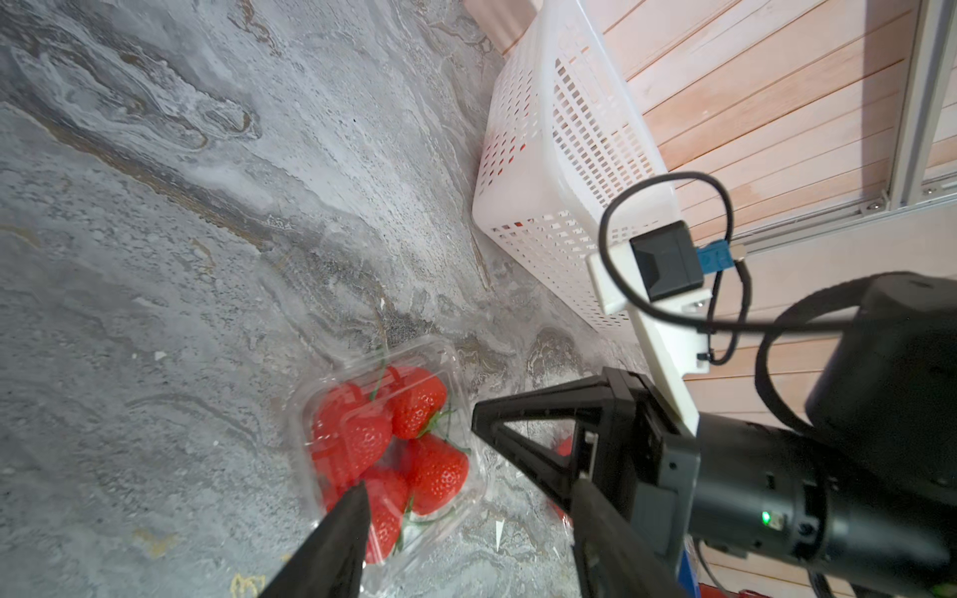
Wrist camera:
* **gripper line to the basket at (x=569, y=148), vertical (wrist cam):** up: 6.4 centimeters
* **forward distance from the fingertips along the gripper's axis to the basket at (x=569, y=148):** 39.7 centimeters
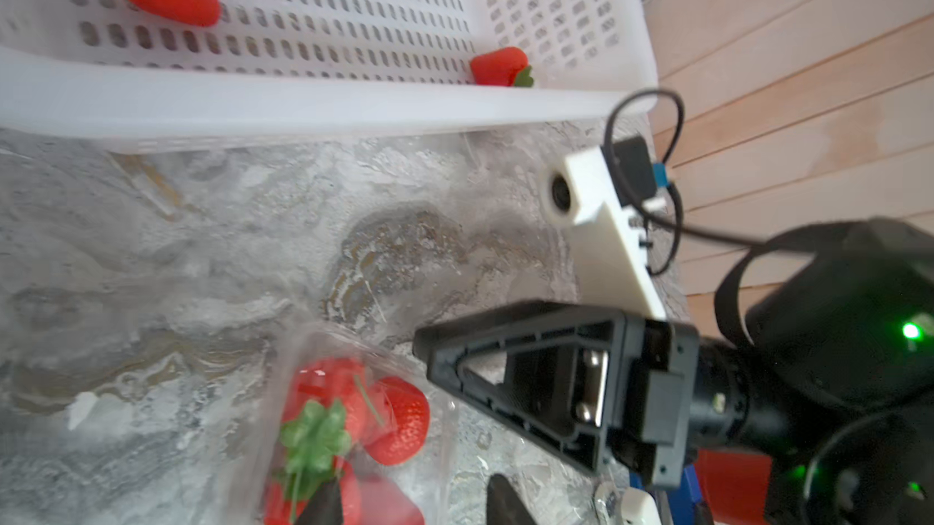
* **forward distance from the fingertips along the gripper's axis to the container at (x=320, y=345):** 9.9 centimeters
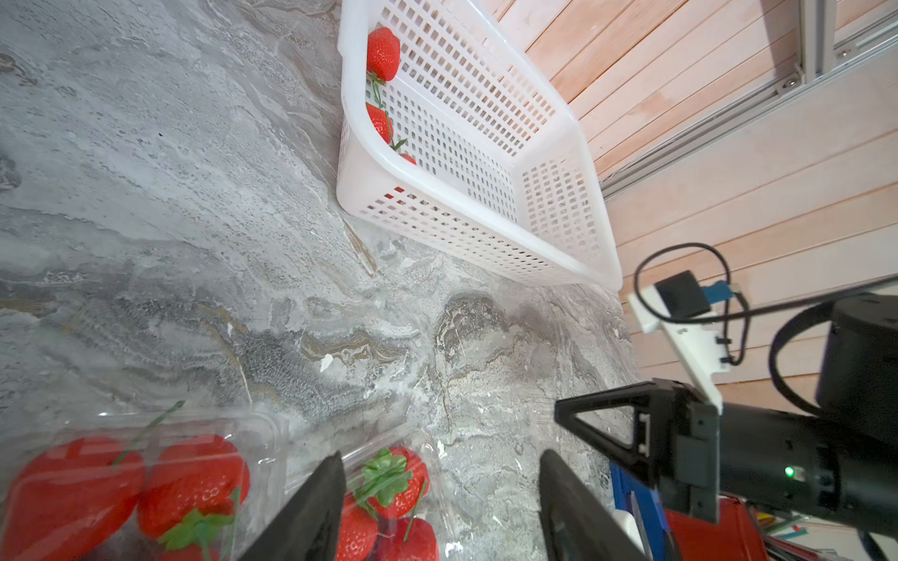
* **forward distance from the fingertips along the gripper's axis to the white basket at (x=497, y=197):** 38.2 centimeters
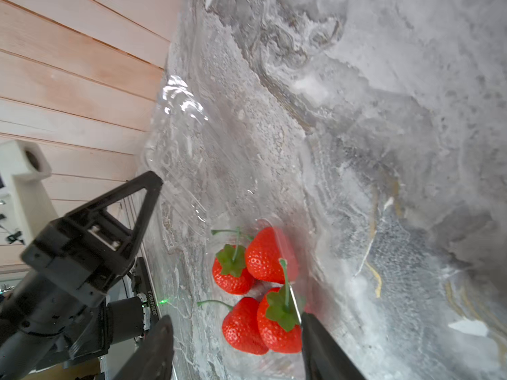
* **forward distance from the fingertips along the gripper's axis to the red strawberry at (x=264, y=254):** 7.1 centimeters
